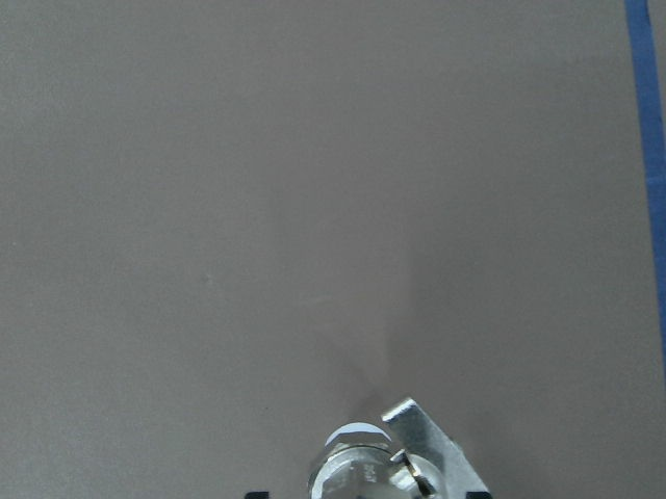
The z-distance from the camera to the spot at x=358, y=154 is 21.4 centimeters.
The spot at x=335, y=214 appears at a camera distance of 21.5 centimeters.
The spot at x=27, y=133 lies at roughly 21.8 centimeters from the camera.
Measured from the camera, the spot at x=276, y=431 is 21.7 centimeters away.
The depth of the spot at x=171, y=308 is 21.7 centimeters.
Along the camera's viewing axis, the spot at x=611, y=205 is 21.2 centimeters out.
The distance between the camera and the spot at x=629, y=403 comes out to 21.3 centimeters.
